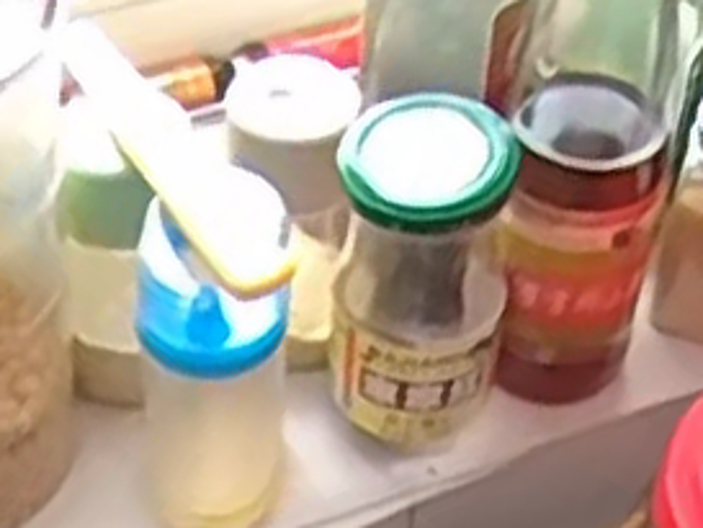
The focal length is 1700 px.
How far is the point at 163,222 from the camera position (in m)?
0.535

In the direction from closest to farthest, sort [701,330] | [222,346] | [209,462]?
[222,346] → [209,462] → [701,330]

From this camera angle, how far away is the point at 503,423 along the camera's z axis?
2.092 feet

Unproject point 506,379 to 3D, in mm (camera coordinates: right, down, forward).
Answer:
(58, 44, 644)

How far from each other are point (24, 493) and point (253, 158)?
138mm

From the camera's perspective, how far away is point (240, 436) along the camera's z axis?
1.944 ft

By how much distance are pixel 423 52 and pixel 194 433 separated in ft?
0.509

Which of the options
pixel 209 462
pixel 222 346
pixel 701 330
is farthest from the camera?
pixel 701 330

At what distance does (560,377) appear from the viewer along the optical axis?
63.9cm

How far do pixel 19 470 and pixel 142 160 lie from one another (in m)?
0.113

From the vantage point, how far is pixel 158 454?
59.4 centimetres

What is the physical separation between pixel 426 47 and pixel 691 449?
0.165 meters

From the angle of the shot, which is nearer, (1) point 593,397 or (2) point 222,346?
(2) point 222,346

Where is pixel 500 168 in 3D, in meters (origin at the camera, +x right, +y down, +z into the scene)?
(0.048, -0.031, 0.550)

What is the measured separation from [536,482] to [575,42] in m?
0.195

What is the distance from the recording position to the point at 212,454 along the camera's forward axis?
1.946 feet

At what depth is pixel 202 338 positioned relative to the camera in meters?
0.539

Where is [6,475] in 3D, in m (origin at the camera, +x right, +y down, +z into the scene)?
(-0.116, 0.071, 0.572)

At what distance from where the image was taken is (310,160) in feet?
1.894

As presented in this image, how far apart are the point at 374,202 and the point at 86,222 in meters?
0.102

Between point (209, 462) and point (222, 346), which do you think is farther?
point (209, 462)

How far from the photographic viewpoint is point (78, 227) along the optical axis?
58.2 cm
